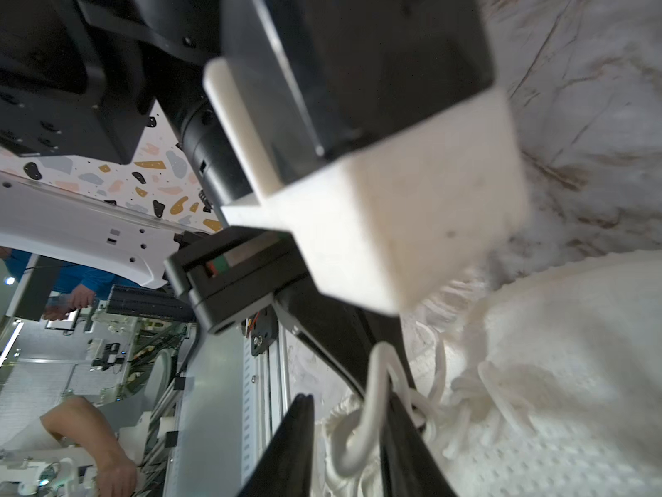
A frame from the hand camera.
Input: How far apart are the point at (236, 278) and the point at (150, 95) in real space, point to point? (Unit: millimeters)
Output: 107 mm
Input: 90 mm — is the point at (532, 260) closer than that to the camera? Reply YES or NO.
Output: NO
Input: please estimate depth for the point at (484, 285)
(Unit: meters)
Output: 0.181 m
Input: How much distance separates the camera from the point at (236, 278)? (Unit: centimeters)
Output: 9.2 cm
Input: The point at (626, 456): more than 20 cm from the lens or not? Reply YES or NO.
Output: NO
